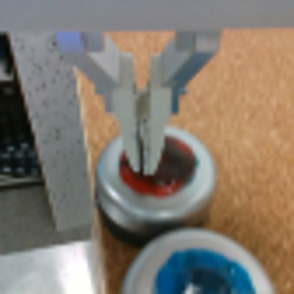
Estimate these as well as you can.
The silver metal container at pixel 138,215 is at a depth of 18.7 centimetres.
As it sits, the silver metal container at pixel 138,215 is 3.9 centimetres tall.
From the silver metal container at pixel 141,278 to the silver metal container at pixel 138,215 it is 3.6 centimetres.
